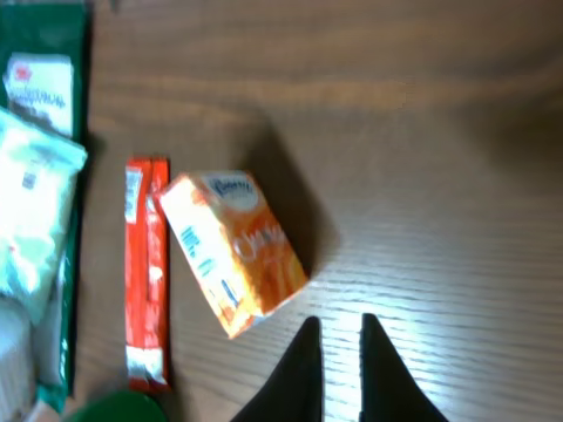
Operator: If the packet at (244,264) is nudged a bit to the left in the camera view, does the horizontal gap between it and the barcode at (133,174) shrink?
[1] no [2] yes
Robot: 2
Operator: Suppose the barcode gets towed away from the green package. Which side of the barcode is at the front, left or right?
[1] left [2] right
Robot: 2
Operator: If a sonar at the camera pinged, whose echo would come back last, the green package or the packet at (244,264)?
[1] the green package [2] the packet
Robot: 1
Operator: With y measured upward from the image's bottom edge, is the y of the green package greater than the y of the packet at (244,264)?
[1] yes [2] no
Robot: 1
Operator: If one person said the packet at (244,264) is left of the green package and another said the green package is left of the packet at (244,264), which claim would be wrong, the second claim or the first claim?
[1] the first claim [2] the second claim
Robot: 1
